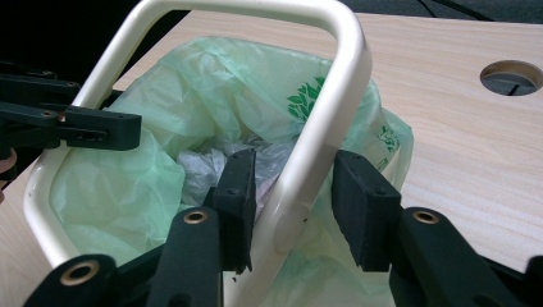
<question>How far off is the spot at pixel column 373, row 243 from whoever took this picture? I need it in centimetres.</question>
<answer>7.4 centimetres</answer>
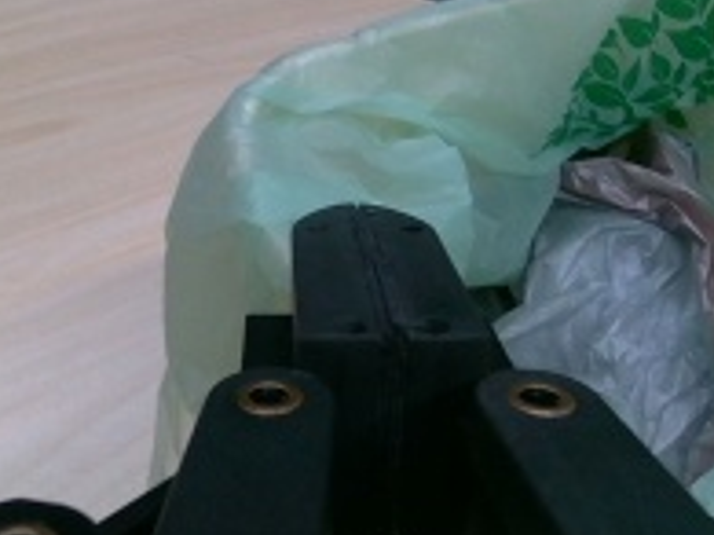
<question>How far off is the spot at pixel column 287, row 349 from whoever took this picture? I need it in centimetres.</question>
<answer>8.9 centimetres</answer>
